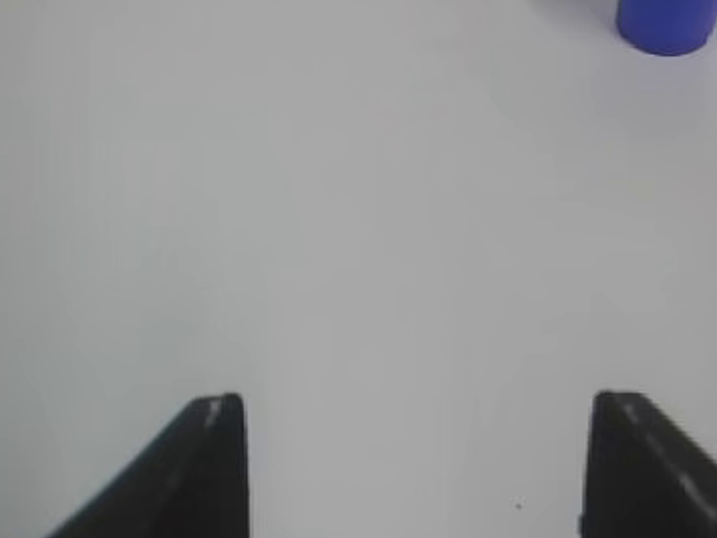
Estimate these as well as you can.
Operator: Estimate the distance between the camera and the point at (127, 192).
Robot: 46.5 centimetres.
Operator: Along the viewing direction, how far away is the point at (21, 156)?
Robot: 48.2 centimetres.
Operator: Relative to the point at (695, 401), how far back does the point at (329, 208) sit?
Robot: 6.6 centimetres.
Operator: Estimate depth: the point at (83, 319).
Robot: 42.5 centimetres.
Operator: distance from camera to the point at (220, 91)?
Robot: 50.2 centimetres.
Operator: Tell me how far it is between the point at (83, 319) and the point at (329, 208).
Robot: 11.6 centimetres.
